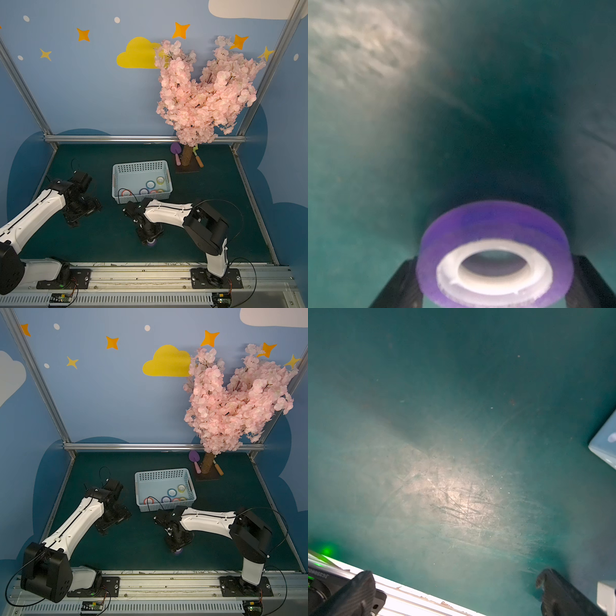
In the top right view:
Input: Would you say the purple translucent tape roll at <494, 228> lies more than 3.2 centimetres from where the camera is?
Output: Yes
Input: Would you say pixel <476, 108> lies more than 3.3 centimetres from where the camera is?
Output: Yes
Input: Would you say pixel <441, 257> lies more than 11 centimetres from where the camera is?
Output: No
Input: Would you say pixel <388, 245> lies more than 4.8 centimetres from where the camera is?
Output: Yes
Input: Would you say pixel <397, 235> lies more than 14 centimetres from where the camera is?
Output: No
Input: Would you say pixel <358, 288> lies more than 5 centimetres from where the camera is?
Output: Yes
